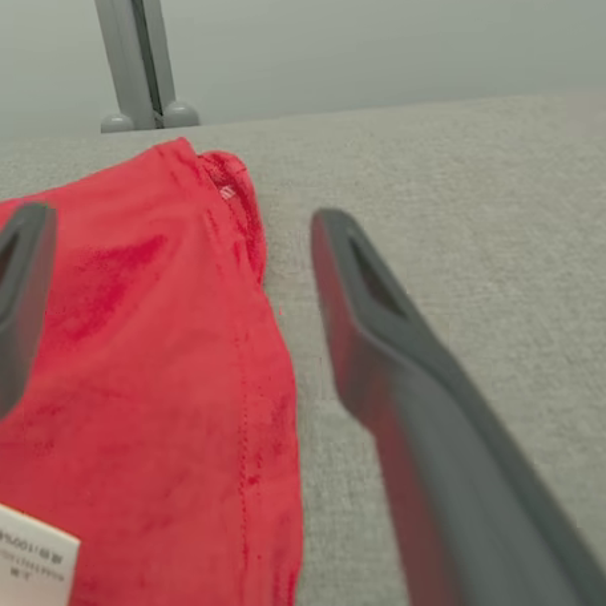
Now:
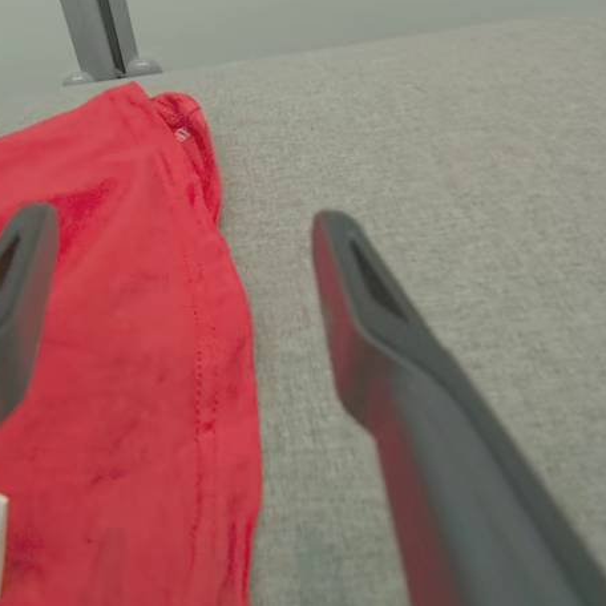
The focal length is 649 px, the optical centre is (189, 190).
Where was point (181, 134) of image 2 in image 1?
[226, 192]
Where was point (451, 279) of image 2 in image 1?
[484, 352]
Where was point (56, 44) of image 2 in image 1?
[98, 86]
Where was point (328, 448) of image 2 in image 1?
[366, 510]
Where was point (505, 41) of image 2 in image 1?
[540, 115]
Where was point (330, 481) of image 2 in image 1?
[366, 542]
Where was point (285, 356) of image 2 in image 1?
[325, 418]
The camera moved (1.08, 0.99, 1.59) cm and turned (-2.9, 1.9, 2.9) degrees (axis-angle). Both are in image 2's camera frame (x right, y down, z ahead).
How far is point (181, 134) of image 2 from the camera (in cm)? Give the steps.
In image 1: (226, 192)
Lens distortion: small
Corrected for the turn = (226, 192) rotated by (2.9, -1.9, -2.9) degrees = (204, 158)
Parallax in y = 158 − 134 = 24 px
Pixels from centre = 158 − 190 = -32 px
Depth = (focal length × move down − pixels from centre × move ahead) / parallax = (649 × 0.99 − (-32) × 1.59) / 24 = (642.51 − (-50.88)) / 24 = 693.39 / 24 = 28.9 cm
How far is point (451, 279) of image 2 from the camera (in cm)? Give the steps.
In image 1: (484, 352)
Lens distortion: small
Corrected for the turn = (484, 352) rotated by (2.9, -1.9, -2.9) degrees = (462, 301)
Parallax in y = 301 − 279 = 22 px
Pixels from centre = 301 − 190 = 111 px
Depth = (focal length × move down − pixels from centre × move ahead) / parallax = (649 × 0.99 − 111 × 1.59) / 22 = (642.51 − 176.49) / 22 = 466.02 / 22 = 21.2 cm
